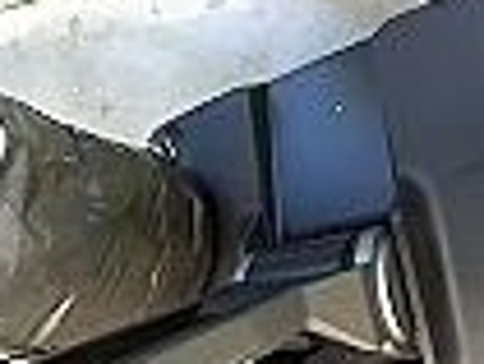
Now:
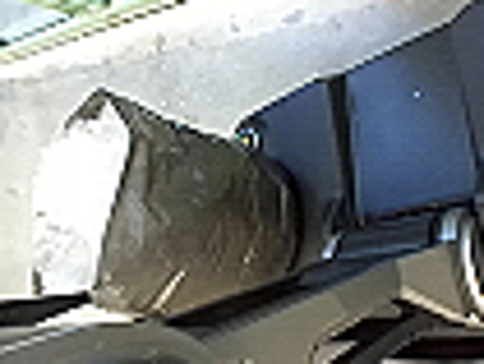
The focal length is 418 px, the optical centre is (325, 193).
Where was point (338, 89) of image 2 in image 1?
[260, 100]
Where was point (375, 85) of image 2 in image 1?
[298, 97]
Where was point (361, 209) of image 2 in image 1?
[281, 226]
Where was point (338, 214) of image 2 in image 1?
[255, 232]
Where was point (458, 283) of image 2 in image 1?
[371, 308]
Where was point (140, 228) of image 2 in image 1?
[14, 249]
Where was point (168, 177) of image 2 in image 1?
[57, 189]
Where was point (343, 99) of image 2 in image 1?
[264, 111]
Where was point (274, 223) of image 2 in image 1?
[185, 242]
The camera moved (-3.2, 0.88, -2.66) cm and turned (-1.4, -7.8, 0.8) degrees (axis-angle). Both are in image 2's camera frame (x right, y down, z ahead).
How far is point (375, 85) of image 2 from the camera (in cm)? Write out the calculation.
Same point in image 1: (298, 97)
Lens distortion: small
Without the rotation = (298, 97) rotated by (1.4, 7.8, -0.8) degrees = (354, 86)
Disparity in x = 354 - 375 = -21 px
Pixels from centre = 354 - 325 = 29 px
Depth = (focal length * move right - pixels from centre * move ahead) / disparity = (418 * (-3.2) - 29 * (-2.66)) / (-21) = (-1337.6 - (-77.14)) / (-21) = -1260.46 / (-21) = 60.0 cm
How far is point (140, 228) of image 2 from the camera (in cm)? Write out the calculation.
Same point in image 1: (14, 249)
Lens distortion: small
Without the rotation = (14, 249) rotated by (1.4, 7.8, -0.8) degrees = (96, 238)
Disparity in x = 96 - 140 = -44 px
Pixels from centre = 96 - 325 = -229 px
Depth = (focal length * move right - pixels from centre * move ahead) / disparity = (418 * (-3.2) - (-229) * (-2.66)) / (-44) = (-1337.6 - 609.14) / (-44) = -1946.74 / (-44) = 44.2 cm
